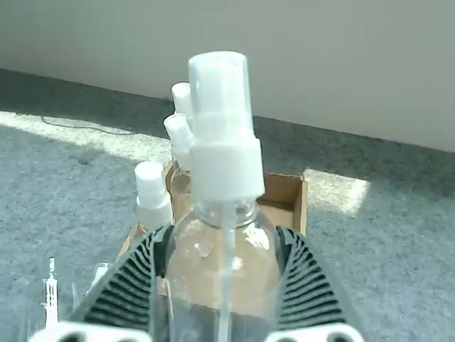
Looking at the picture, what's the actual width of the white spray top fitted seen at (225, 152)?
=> 0.019m.
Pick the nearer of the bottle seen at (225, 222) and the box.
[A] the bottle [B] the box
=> A
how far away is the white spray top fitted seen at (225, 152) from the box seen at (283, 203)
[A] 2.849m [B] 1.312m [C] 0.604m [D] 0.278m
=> D
